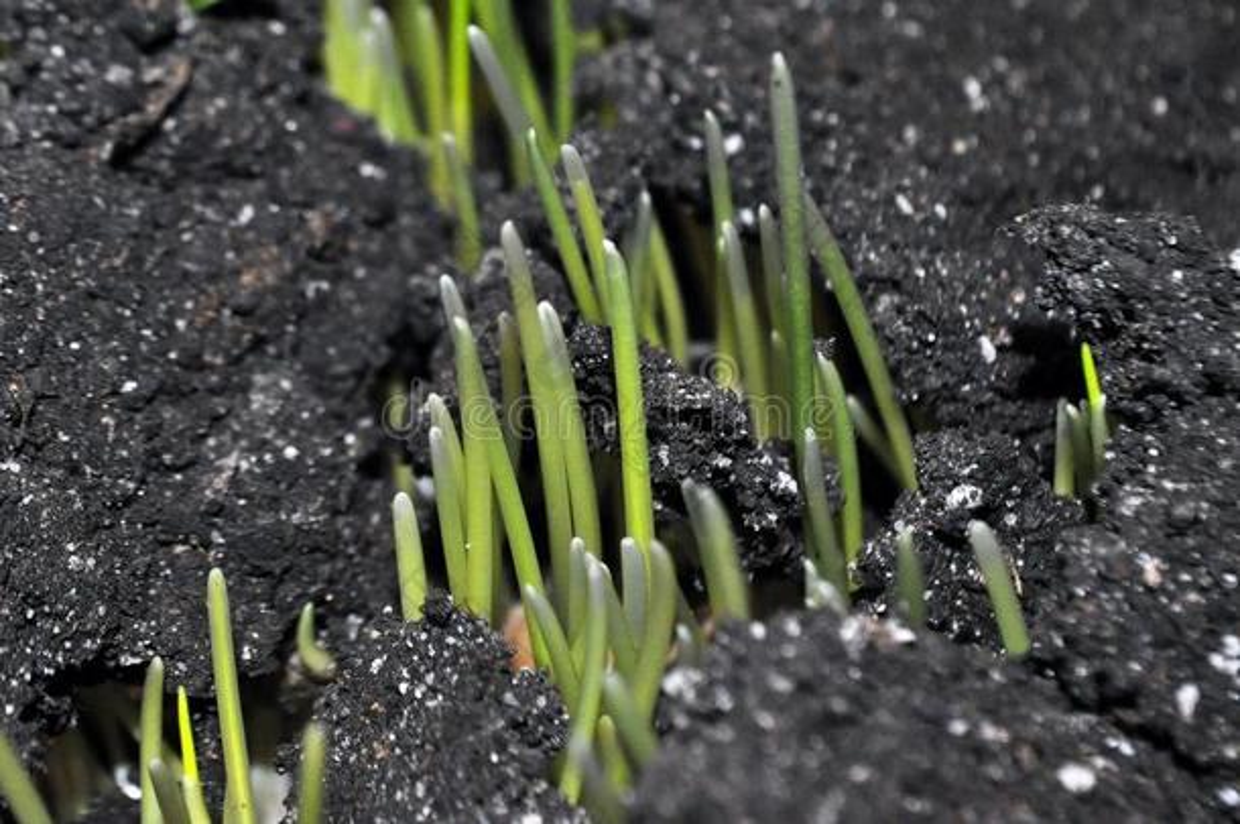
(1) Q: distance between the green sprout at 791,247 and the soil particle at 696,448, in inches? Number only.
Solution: 1.1
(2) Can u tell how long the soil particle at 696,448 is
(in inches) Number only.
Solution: 1.5
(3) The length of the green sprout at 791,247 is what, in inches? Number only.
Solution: 1.9
